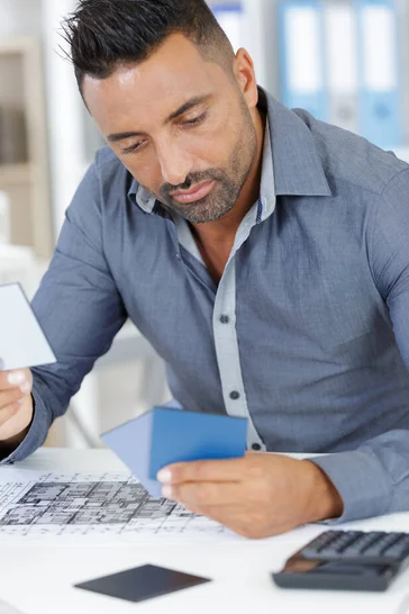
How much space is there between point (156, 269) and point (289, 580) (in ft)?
2.55

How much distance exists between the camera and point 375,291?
5.13ft

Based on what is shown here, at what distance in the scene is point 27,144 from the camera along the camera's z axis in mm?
4621

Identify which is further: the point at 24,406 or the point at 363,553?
the point at 24,406

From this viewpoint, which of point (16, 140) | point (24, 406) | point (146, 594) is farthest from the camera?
point (16, 140)

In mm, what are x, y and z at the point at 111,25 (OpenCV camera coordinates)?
(-123, -372, 1471)

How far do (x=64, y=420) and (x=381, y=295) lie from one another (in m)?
2.05

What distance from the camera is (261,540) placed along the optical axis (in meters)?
1.16

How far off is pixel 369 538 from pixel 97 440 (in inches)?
98.5

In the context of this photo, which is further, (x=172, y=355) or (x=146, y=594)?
(x=172, y=355)

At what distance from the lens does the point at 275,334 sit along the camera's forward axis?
1.66m

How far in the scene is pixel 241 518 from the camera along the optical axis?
1147mm

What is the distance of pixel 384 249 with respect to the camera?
1505 mm

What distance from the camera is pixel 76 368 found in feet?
5.85

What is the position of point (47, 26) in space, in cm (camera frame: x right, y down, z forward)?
(-56, -101, 399)

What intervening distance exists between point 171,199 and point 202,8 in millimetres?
273

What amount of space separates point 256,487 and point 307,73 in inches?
102

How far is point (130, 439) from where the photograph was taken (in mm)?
1113

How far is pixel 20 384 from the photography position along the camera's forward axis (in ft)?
4.51

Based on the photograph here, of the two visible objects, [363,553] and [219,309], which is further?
[219,309]

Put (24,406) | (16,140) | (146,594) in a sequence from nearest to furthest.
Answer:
(146,594), (24,406), (16,140)

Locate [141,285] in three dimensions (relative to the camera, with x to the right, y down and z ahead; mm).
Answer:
(-99, -34, 1728)

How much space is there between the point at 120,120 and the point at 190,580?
65 centimetres
